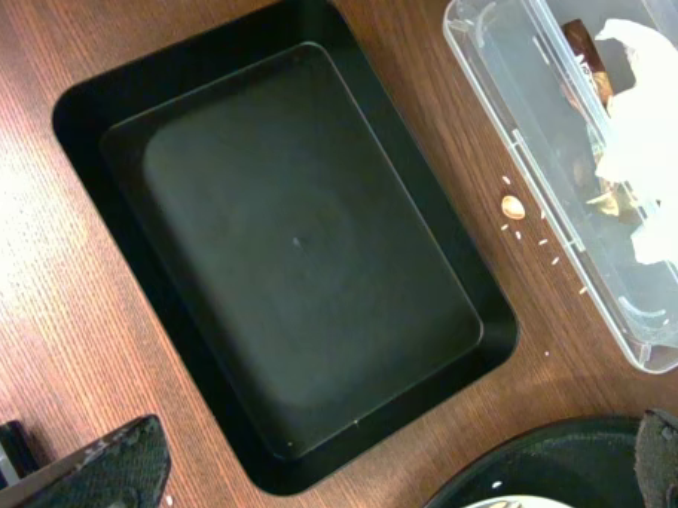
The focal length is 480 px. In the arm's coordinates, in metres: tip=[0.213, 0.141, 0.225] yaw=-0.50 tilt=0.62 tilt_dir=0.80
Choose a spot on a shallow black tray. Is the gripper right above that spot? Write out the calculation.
Shallow black tray: pixel (323, 291)
Where the gripper would land: (339, 363)
Error right in the image ~ -0.012 m
Error up in the image ~ 0.048 m
Image right, in the arm's axes = (cos(yaw), sin(yaw)) = (cos(-0.50), sin(-0.50)) = (0.878, -0.479)
Image up, in the arm's axes = (-sin(yaw), cos(yaw)) = (0.479, 0.878)
Move = error right * image right + error up * image up = -0.012 * (0.878, -0.479) + 0.048 * (0.479, 0.878) = (0.012, 0.048) m
New position = tip + move = (0.213, 0.141) + (0.012, 0.048) = (0.225, 0.189) m
Length of the move = sqrt(0.012**2 + 0.048**2) = 0.049 m
Lined up (within 0.02 m)? 0.049 >= 0.02, so no
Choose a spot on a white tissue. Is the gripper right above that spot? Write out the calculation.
White tissue: pixel (660, 153)
Where the gripper would land: (339, 363)
Error right in the image ~ 0.220 m
Error up in the image ~ 0.148 m
Image right, in the arm's axes = (cos(yaw), sin(yaw)) = (cos(-0.50), sin(-0.50)) = (0.878, -0.479)
Image up, in the arm's axes = (-sin(yaw), cos(yaw)) = (0.479, 0.878)
Move = error right * image right + error up * image up = 0.220 * (0.878, -0.479) + 0.148 * (0.479, 0.878) = (0.264, 0.025) m
New position = tip + move = (0.213, 0.141) + (0.264, 0.025) = (0.477, 0.166) m
Length of the move = sqrt(0.264**2 + 0.025**2) = 0.265 m
Lined up (within 0.02 m)? 0.265 >= 0.02, so no
